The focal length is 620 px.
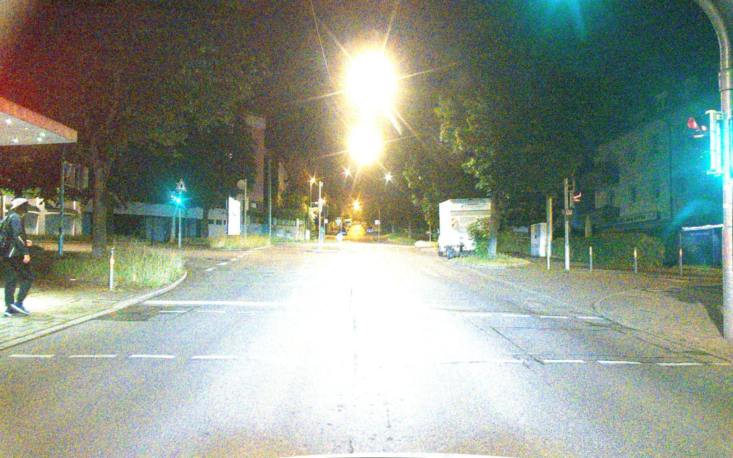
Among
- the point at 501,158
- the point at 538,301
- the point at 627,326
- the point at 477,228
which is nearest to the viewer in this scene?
the point at 627,326

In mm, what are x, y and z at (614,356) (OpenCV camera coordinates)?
(3047, 1571, 7761)

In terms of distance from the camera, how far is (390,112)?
45407mm

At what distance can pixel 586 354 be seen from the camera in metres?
7.78

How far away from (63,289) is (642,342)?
12.0m

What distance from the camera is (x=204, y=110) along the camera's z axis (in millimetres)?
22279

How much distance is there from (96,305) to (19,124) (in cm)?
333

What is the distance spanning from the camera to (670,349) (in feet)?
27.1

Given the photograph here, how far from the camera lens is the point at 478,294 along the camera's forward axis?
15415 mm

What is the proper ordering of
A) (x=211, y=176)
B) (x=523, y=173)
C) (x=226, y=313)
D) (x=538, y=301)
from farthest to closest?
(x=211, y=176) > (x=523, y=173) > (x=538, y=301) > (x=226, y=313)

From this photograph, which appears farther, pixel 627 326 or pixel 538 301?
pixel 538 301

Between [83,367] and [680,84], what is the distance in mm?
38469

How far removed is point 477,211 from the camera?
31.7 meters

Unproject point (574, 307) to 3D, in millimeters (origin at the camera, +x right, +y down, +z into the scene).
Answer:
(4236, 1642, 12930)

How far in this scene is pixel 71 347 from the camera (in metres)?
8.06

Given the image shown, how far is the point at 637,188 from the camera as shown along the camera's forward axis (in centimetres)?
4118

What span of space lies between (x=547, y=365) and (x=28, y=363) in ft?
19.4

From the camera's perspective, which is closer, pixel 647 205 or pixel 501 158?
pixel 501 158

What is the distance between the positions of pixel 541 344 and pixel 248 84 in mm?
14247

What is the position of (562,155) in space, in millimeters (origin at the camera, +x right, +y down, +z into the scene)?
(8195, -2864, 26581)

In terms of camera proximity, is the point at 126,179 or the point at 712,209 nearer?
the point at 712,209

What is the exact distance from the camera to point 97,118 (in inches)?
729

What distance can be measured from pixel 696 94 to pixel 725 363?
32.8 metres
